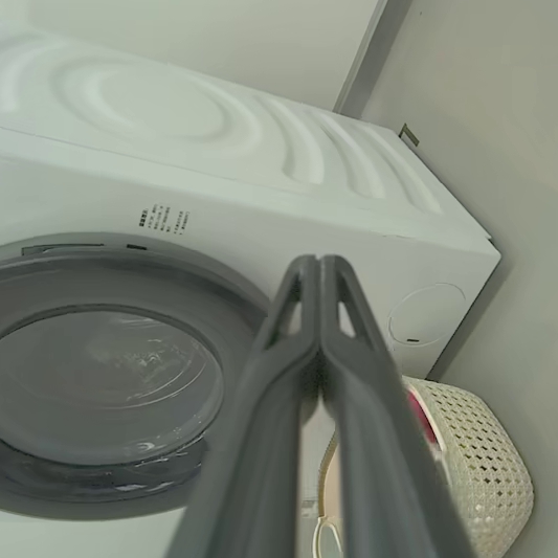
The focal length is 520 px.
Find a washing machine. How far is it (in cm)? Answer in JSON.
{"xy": [29, 205], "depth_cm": 46.0}
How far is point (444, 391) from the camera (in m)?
0.577
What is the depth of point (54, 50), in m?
0.587
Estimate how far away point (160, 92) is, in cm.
60.2
